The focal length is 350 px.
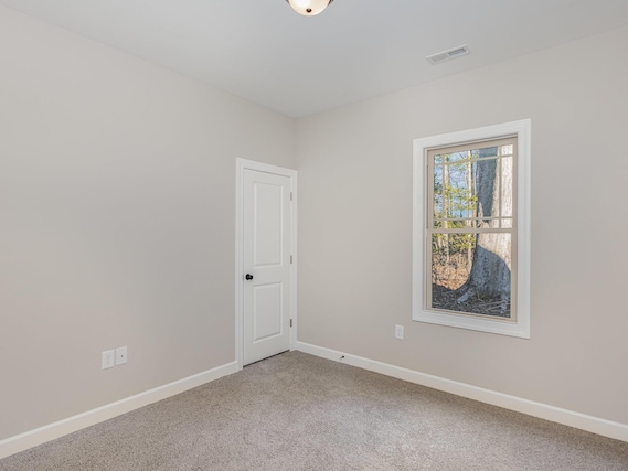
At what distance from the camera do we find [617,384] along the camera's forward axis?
2.30 metres

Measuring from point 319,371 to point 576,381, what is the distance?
2.08m

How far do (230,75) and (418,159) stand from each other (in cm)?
185

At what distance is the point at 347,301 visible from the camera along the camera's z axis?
12.1 feet

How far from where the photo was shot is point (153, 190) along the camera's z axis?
2813mm

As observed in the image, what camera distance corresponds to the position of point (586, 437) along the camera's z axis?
2.31 meters

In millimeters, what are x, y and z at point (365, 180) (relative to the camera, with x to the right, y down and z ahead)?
(532, -567, 3551)

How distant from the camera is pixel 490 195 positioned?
2889 millimetres

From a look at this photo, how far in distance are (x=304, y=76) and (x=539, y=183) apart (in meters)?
2.08

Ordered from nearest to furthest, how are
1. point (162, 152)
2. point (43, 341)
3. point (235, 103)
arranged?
point (43, 341)
point (162, 152)
point (235, 103)

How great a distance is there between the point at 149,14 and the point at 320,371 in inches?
127

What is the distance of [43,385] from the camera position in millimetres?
2218

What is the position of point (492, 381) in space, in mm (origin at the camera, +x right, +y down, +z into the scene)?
(1434, 1169, 2782)

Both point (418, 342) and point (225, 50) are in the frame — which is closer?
point (225, 50)

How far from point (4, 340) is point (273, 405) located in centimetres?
183

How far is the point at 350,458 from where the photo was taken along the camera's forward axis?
6.86 ft

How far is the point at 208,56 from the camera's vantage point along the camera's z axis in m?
2.70

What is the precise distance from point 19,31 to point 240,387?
3.02 metres

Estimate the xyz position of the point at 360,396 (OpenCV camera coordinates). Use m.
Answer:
(0.39, 1.36, 2.91)

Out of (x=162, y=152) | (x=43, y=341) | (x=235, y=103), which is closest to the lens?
(x=43, y=341)

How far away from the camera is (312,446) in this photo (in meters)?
2.21

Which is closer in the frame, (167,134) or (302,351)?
(167,134)
